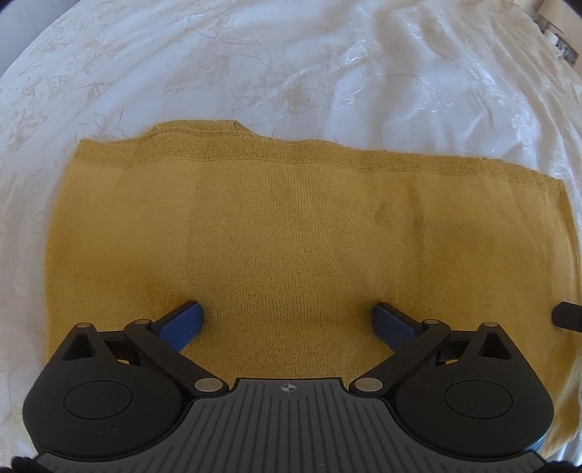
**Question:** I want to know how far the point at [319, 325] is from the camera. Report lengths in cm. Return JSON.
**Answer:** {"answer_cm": 11.9}

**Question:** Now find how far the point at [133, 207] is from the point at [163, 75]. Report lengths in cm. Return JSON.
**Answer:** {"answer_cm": 13.4}

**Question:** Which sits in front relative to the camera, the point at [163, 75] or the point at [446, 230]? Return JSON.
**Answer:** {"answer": "point at [446, 230]"}

